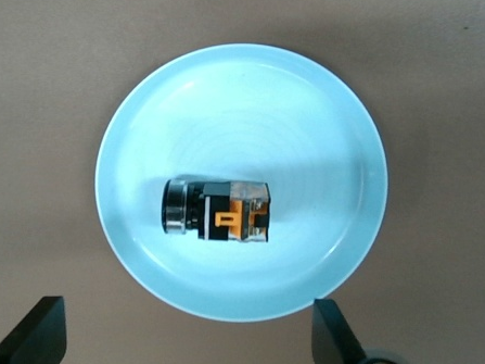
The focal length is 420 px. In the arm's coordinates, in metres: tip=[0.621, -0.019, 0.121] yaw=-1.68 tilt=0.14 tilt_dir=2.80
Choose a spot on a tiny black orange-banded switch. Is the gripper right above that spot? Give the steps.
Tiny black orange-banded switch: at (219, 211)
Going straight down, the gripper lands at: (202, 231)
Offset right in the image ~ 0.010 m
Offset up in the image ~ 0.012 m
Image right, in the arm's axes = (cos(yaw), sin(yaw)) = (cos(-1.68), sin(-1.68)) = (-0.109, -0.994)
Image up, in the arm's axes = (-sin(yaw), cos(yaw)) = (0.994, -0.109)
Move = offset right * image right + offset up * image up = 0.010 * (-0.109, -0.994) + 0.012 * (0.994, -0.109) = (0.011, -0.011) m
Target = tip + move = (0.621, -0.019) + (0.011, -0.011) = (0.632, -0.030) m
Distance to move = sqrt(0.011**2 + (-0.011)**2) = 0.016 m
Lined up (within 0.02 m)? 0.016 < 0.02, so yes
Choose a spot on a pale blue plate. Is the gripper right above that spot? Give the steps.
Pale blue plate: at (343, 124)
Going straight down, the gripper lands at: (202, 231)
Offset right in the image ~ 0.088 m
Offset up in the image ~ 0.060 m
Image right, in the arm's axes = (cos(yaw), sin(yaw)) = (cos(-1.68), sin(-1.68)) = (-0.109, -0.994)
Image up, in the arm's axes = (-sin(yaw), cos(yaw)) = (0.994, -0.109)
Move = offset right * image right + offset up * image up = 0.088 * (-0.109, -0.994) + 0.060 * (0.994, -0.109) = (0.050, -0.094) m
Target = tip + move = (0.621, -0.019) + (0.050, -0.094) = (0.671, -0.113) m
Distance to move = sqrt(0.050**2 + (-0.094)**2) = 0.106 m
Lined up (within 0.02 m)? 0.106 >= 0.02, so no
